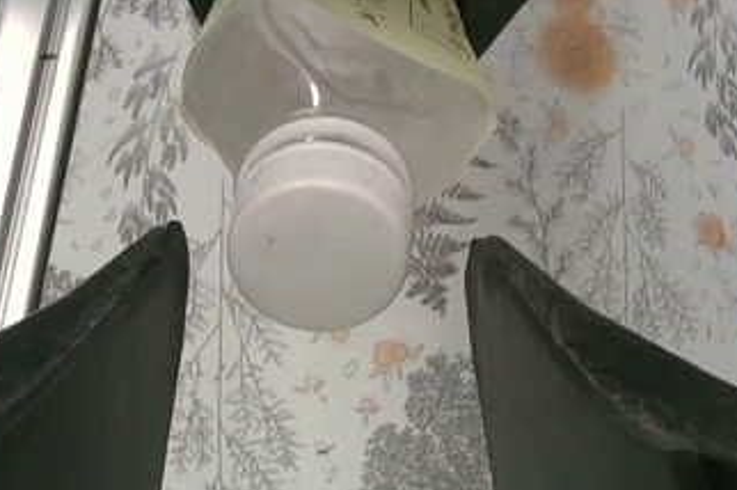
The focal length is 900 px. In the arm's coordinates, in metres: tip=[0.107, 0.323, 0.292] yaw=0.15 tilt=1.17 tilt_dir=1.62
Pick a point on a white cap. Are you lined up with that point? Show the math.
White cap: at (323, 186)
Where the gripper would land if lowered straight down: (325, 254)
Error right in the picture: about -0.003 m
Error up in the picture: about 0.009 m
Picture right, in the arm's axes = (cos(yaw), sin(yaw)) = (cos(0.15), sin(0.15)) = (0.989, 0.149)
Picture up, in the arm's axes = (-sin(yaw), cos(yaw)) = (-0.149, 0.989)
Move = error right * picture right + error up * picture up = -0.003 * (0.989, 0.149) + 0.009 * (-0.149, 0.989) = (-0.004, 0.008) m
Target = tip + move = (0.107, 0.323) + (-0.004, 0.008) = (0.103, 0.331) m
Length of the move = sqrt((-0.004)^2 + 0.008^2) = 0.009 m
Lined up (within 0.02 m)? 0.009 < 0.02, so yes
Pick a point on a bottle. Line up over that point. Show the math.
Bottle: at (335, 83)
Where the gripper would land if lowered straight down: (325, 254)
Error right in the picture: about 0.004 m
Error up in the picture: about 0.034 m
Picture right, in the arm's axes = (cos(yaw), sin(yaw)) = (cos(0.15), sin(0.15)) = (0.989, 0.149)
Picture up, in the arm's axes = (-sin(yaw), cos(yaw)) = (-0.149, 0.989)
Move = error right * picture right + error up * picture up = 0.004 * (0.989, 0.149) + 0.034 * (-0.149, 0.989) = (-0.001, 0.034) m
Target = tip + move = (0.107, 0.323) + (-0.001, 0.034) = (0.106, 0.357) m
Length of the move = sqrt((-0.001)^2 + 0.034^2) = 0.034 m
Already lined up (within 0.02 m)? 0.034 >= 0.02, so no
